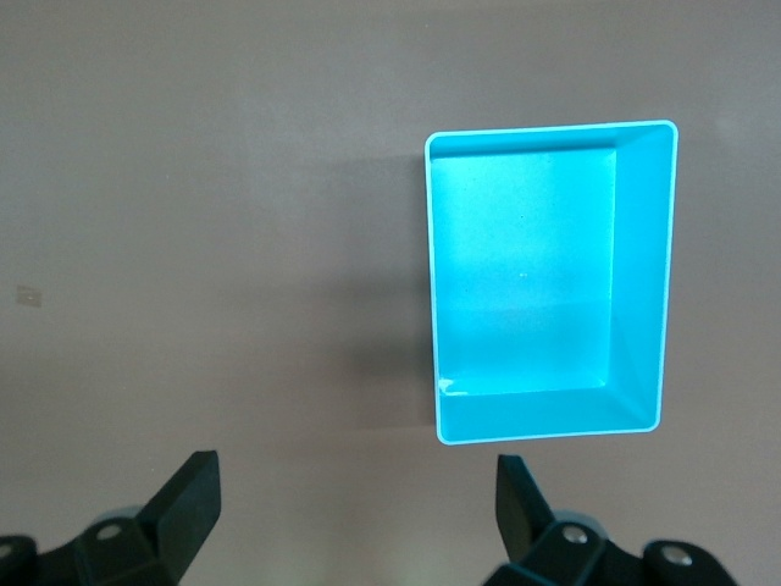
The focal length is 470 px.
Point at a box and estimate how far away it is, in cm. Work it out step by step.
Location: (641, 270)
Edges: (550, 129), (563, 436)
Span in pixels = sqrt((563 - 550)**2 + (436 - 129)**2) = 307 px
Real span ~ 31.8 cm
Depth = focal length * real span / span in pixels = 470 * 31.8 / 307 = 48.7 cm
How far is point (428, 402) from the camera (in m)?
0.598
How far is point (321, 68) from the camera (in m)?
0.521
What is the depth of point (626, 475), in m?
0.622
